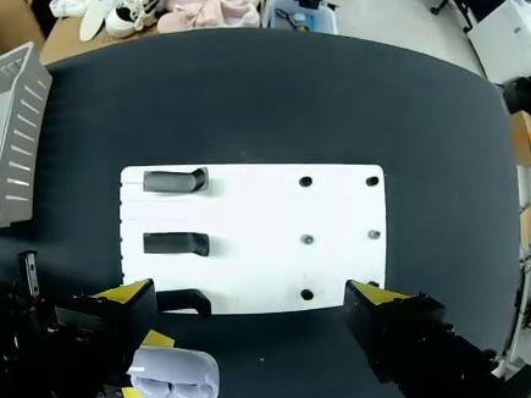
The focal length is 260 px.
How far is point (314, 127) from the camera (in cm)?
28.5
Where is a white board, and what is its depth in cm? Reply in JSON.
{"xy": [258, 215], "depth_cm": 26.3}
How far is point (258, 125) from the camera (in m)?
0.28
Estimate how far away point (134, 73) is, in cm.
28.3
